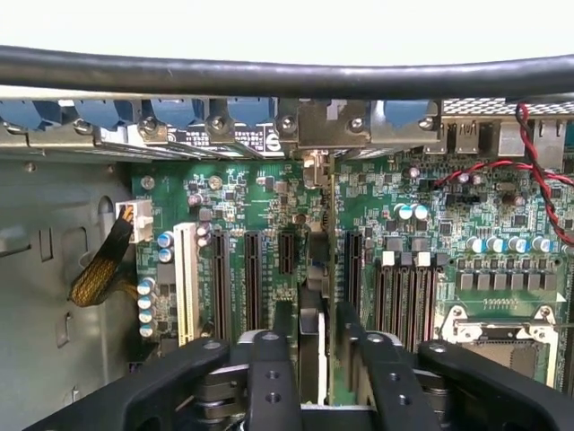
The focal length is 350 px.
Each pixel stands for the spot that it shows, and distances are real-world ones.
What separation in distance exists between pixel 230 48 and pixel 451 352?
97 millimetres

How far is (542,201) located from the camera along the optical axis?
0.21m

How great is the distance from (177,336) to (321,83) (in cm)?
20.6

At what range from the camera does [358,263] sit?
21.2 cm

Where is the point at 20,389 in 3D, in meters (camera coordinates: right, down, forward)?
(-0.106, 0.067, 0.139)

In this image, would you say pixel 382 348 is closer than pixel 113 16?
No

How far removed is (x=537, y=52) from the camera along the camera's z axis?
2.37 inches

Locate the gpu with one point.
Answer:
(311, 355)

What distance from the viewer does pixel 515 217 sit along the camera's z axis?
214 millimetres

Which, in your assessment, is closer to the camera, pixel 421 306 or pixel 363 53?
pixel 363 53

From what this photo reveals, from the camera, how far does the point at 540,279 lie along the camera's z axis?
8.43 inches

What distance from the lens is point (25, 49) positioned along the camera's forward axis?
0.06 m

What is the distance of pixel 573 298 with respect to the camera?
0.725 ft

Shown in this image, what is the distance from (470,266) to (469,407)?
0.15 m

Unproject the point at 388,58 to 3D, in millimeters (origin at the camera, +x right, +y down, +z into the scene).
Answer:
(18, -28, 60)

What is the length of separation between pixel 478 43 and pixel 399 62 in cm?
1.4

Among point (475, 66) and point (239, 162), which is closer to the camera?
point (475, 66)

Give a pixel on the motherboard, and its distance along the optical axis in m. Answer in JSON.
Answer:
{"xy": [502, 233], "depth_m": 0.216}

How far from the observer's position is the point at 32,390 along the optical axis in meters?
0.14
